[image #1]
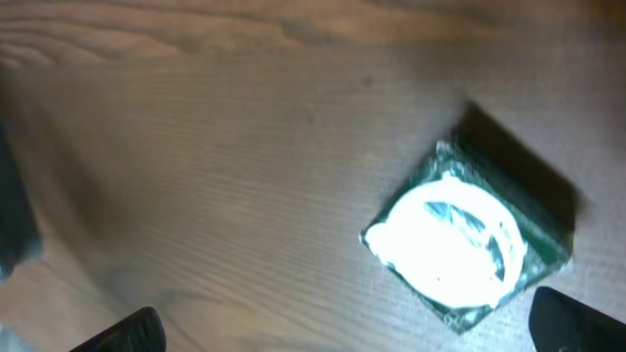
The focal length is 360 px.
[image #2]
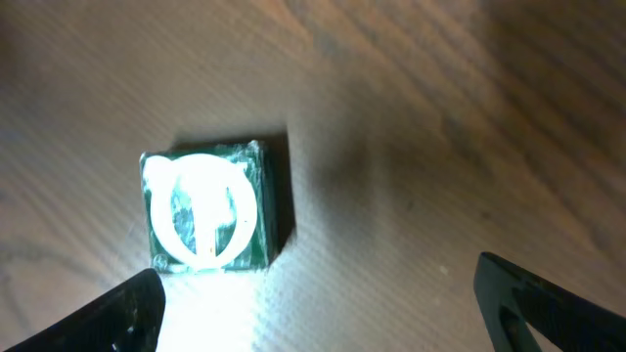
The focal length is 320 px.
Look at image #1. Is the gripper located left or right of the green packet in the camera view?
left

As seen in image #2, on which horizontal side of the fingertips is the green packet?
left

